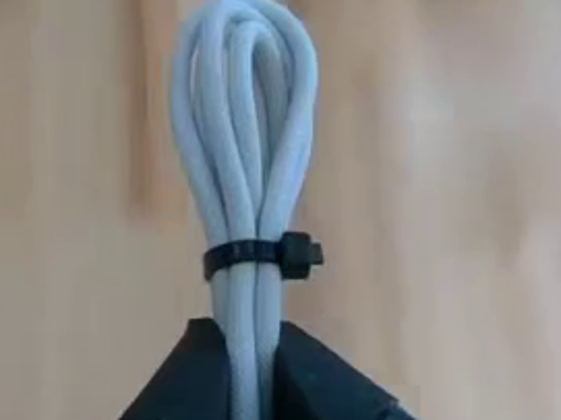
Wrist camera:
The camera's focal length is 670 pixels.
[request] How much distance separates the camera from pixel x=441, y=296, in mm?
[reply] The depth is 261 mm.
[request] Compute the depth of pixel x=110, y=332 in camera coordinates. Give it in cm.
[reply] Close to 19.6 cm.
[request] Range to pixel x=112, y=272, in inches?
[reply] 8.0 in, roughly.
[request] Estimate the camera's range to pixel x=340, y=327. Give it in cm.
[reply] 23.5 cm, roughly.
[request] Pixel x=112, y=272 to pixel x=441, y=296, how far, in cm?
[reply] I get 12.6 cm.
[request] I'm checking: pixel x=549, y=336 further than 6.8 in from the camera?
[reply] Yes.
